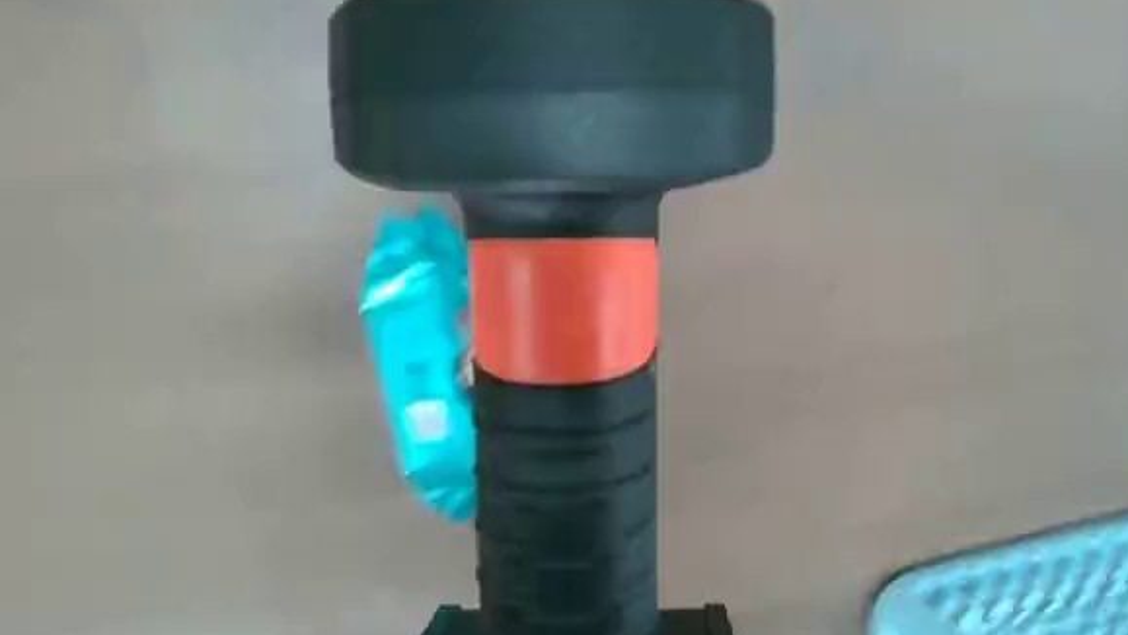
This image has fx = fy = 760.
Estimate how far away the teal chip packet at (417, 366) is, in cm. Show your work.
Physical span ~ 11.7 cm
Endpoints: (411, 217), (423, 501)
Span in the image = sqrt((423 - 411)**2 + (501 - 217)**2) = 284 px
Depth = focal length * physical span / span in the image = 760 * 11.7 / 284 = 31.3 cm
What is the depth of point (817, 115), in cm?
35.0
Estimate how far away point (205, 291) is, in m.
0.309
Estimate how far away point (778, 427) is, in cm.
39.0
